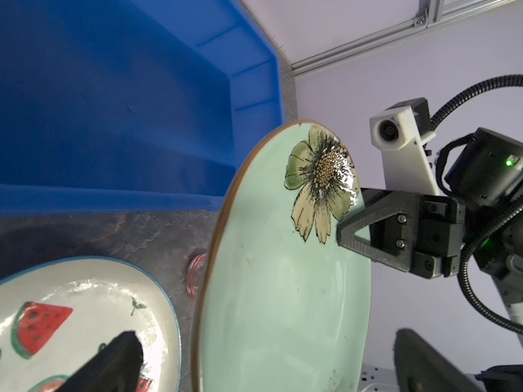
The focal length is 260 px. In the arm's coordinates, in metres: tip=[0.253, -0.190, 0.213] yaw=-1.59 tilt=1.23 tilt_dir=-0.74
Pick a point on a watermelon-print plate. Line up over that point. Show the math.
Watermelon-print plate: at (2, 350)
Going straight down, the gripper lands at: (224, 345)
Error right in the picture ≈ -0.007 m
Error up in the picture ≈ -0.013 m
Picture right, in the arm's axes = (cos(yaw), sin(yaw)) = (cos(-1.59), sin(-1.59)) = (-0.019, -1.000)
Picture up, in the arm's axes = (-sin(yaw), cos(yaw)) = (1.000, -0.019)
Move = error right × picture right + error up × picture up = -0.007 × (-0.019, -1.000) + (-0.013) × (1.000, -0.019) = (-0.013, 0.007) m
Goal = tip + move = (0.253, -0.190) + (-0.013, 0.007) = (0.240, -0.183) m
Distance to move = √((-0.013)² + 0.007²) = 0.015 m
Lined up to begin with (within 0.02 m)? 0.015 < 0.02, so yes
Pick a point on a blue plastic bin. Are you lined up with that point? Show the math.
Blue plastic bin: at (103, 79)
Going straight down, the gripper lands at: (224, 345)
Error right in the picture ≈ 0.020 m, after correcting for the viewing angle (in raw pixels, the point is left of the landing spot)
Error up in the picture ≈ 0.203 m
Picture right, in the arm's axes = (cos(yaw), sin(yaw)) = (cos(-1.59), sin(-1.59)) = (-0.019, -1.000)
Picture up, in the arm's axes = (-sin(yaw), cos(yaw)) = (1.000, -0.019)
Move = error right × picture right + error up × picture up = 0.020 × (-0.019, -1.000) + 0.203 × (1.000, -0.019) = (0.203, -0.024) m
Goal = tip + move = (0.253, -0.190) + (0.203, -0.024) = (0.456, -0.214) m
Distance to move = √(0.203² + (-0.024)²) = 0.204 m
Lined up (within 0.02 m)? 0.204 ≥ 0.02, so no
